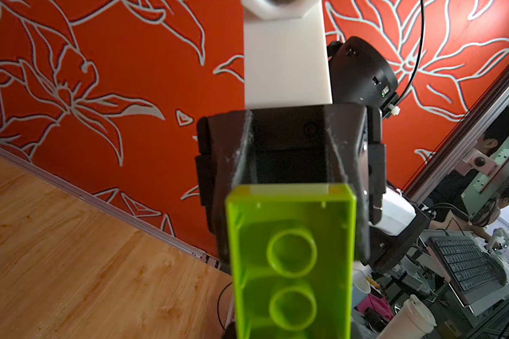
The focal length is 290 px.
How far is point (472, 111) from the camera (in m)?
0.692
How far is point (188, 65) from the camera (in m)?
0.642
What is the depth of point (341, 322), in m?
0.082
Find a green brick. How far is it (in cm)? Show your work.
Location: (272, 241)
Edge pixels: (235, 297), (350, 297)
Span in the image = 350 − 235 = 115 px
Actual span ≈ 3.2 cm
Depth = focal length × actual span ÷ span in the image = 290 × 3.2 ÷ 115 = 8.1 cm
